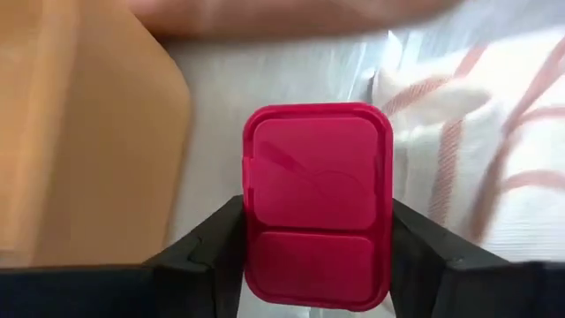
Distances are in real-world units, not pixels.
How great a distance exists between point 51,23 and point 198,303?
7.6 cm

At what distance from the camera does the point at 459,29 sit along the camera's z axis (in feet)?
0.564

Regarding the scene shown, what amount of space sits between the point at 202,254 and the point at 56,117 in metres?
0.053

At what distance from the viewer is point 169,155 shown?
0.157 meters

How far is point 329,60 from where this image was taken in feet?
0.593

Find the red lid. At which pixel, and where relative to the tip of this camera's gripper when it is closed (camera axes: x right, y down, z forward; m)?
(319,264), offset (0.000, 0.012, -0.023)

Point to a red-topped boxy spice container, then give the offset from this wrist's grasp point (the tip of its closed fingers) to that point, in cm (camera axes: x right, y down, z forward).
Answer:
(319, 203), offset (0.0, -0.7, -2.4)

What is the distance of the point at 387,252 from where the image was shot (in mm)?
85

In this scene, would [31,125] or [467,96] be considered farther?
[467,96]

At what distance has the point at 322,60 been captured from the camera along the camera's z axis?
181 mm

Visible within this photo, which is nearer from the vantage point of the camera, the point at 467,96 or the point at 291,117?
the point at 291,117

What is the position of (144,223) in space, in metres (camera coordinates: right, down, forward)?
(-0.068, 0.030, 0.138)

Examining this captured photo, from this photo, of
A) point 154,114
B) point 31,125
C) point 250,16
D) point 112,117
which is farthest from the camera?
point 250,16

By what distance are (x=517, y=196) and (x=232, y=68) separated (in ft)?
0.535

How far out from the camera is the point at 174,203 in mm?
188

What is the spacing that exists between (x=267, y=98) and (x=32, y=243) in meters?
0.139

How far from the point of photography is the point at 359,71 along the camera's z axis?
17.8 cm

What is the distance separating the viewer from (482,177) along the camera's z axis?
0.345 ft

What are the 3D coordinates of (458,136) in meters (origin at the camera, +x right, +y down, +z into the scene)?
(0.068, -0.010, 0.111)
